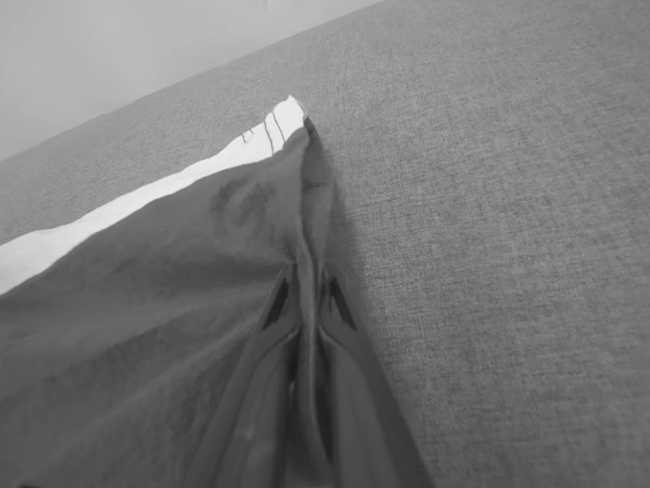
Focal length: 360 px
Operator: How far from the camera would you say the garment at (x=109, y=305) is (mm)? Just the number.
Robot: 147
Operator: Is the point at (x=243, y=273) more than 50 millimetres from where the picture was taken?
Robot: yes
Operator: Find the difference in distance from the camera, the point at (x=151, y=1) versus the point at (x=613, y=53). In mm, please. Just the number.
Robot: 266
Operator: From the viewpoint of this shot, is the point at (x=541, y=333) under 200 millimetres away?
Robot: yes
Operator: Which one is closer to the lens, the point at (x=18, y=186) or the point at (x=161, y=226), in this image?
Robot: point at (x=161, y=226)
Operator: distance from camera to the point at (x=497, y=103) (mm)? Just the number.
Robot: 155
